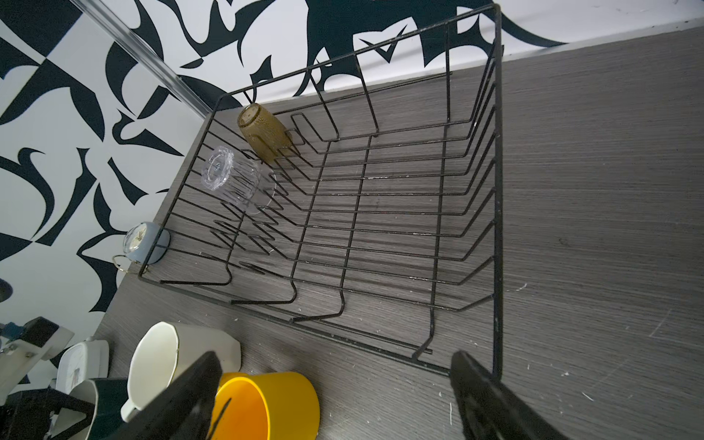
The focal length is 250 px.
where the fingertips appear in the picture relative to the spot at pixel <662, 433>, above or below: above
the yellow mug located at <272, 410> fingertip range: 6.9 inches
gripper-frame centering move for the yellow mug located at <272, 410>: 2.2 inches to the left, 6.0 inches down
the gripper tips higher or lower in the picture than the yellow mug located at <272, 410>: higher
